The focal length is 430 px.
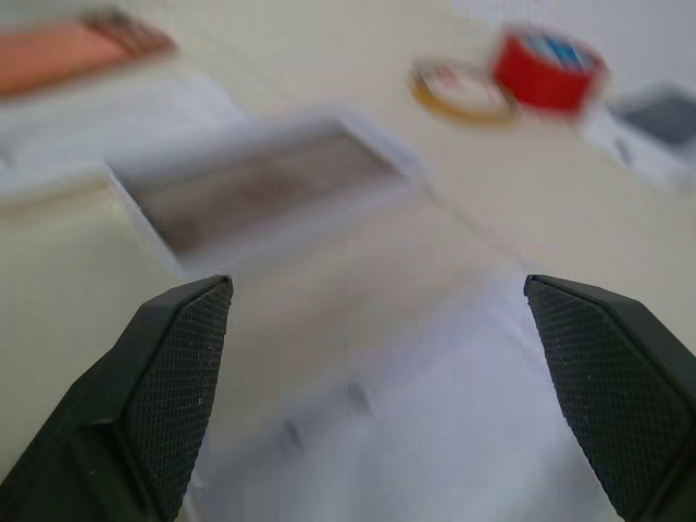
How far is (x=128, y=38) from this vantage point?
38.6 cm

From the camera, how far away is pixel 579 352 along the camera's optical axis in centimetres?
8.0

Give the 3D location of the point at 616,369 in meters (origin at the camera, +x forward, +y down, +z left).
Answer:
(0.069, 0.018, -0.045)

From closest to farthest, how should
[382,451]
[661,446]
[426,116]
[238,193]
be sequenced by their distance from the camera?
[661,446]
[382,451]
[238,193]
[426,116]

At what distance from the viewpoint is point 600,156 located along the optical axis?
1.331 feet

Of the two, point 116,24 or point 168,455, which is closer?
point 168,455

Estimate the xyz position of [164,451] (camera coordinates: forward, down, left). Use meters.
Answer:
(0.065, 0.029, 0.027)

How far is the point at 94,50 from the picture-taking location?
14.05 inches

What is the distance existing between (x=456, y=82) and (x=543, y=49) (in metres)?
0.10

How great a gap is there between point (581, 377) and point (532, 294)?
2.6cm

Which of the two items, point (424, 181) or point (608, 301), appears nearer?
point (608, 301)

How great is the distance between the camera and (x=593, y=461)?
0.249ft

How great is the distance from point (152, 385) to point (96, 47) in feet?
1.32

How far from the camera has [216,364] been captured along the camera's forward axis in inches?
3.56

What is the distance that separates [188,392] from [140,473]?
0.02 m

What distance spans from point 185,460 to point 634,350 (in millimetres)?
74

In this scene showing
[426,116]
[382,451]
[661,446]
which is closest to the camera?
[661,446]

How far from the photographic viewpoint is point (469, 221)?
301 mm

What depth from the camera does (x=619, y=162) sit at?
40.4 cm

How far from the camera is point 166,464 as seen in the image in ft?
0.21

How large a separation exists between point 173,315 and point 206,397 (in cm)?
2.0

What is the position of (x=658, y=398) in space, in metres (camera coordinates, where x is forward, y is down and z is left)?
(0.061, 0.020, -0.045)
